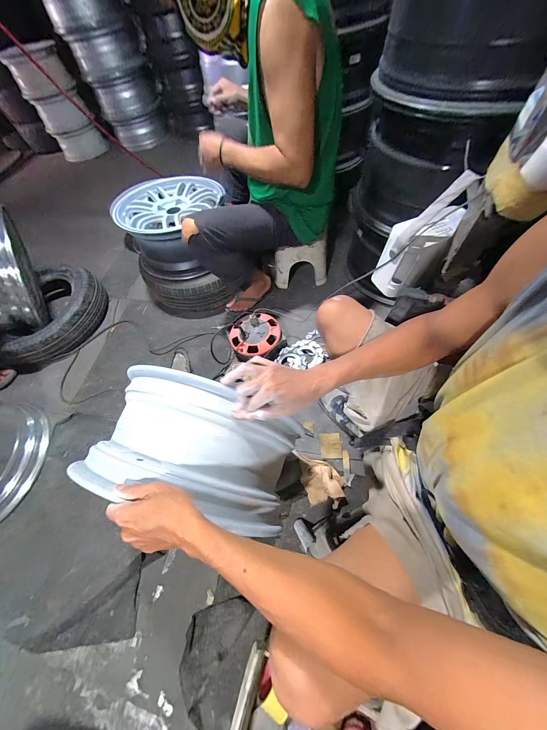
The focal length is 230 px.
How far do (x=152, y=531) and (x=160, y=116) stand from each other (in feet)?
6.930

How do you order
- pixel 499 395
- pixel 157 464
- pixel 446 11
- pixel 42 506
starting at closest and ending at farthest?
pixel 499 395, pixel 157 464, pixel 446 11, pixel 42 506

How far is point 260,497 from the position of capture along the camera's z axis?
42.9 cm

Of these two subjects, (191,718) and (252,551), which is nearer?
(252,551)

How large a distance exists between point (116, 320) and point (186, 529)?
108.4 centimetres

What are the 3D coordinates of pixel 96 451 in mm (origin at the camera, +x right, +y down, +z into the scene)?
(-316, 154, 416)

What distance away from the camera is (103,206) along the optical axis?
4.394 feet

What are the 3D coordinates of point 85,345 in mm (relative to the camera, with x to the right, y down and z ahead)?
(-819, -86, 1015)

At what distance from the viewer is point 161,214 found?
0.854m

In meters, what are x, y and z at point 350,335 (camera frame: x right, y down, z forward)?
(0.166, -0.063, 0.501)

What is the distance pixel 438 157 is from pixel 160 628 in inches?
53.67

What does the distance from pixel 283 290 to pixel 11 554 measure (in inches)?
50.57

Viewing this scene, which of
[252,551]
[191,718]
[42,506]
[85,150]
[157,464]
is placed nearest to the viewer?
[252,551]

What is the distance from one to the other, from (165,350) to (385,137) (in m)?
0.983

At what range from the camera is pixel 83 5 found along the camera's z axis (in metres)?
1.036

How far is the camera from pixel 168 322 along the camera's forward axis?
1065mm

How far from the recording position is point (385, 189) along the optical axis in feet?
2.322

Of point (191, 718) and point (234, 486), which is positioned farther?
point (191, 718)

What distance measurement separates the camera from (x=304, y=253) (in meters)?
0.937

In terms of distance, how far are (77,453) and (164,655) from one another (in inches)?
24.90

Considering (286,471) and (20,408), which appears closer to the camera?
(286,471)

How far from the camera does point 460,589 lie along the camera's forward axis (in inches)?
12.58

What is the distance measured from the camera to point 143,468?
14.53 inches
